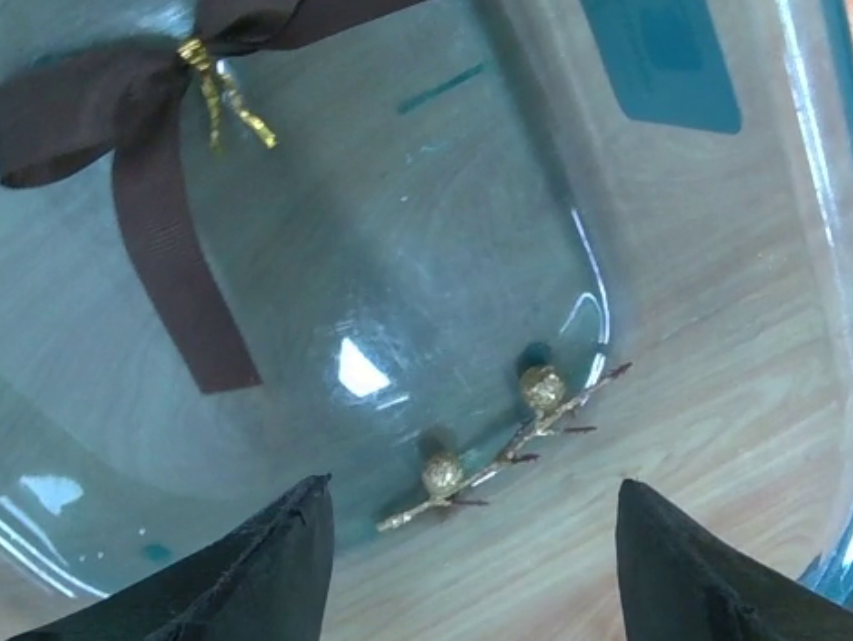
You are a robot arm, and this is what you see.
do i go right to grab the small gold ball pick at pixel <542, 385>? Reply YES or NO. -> YES.
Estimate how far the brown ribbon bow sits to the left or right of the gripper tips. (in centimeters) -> Left 7.7 centimeters.
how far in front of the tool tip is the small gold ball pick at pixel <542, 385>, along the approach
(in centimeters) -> 6.2 centimeters.
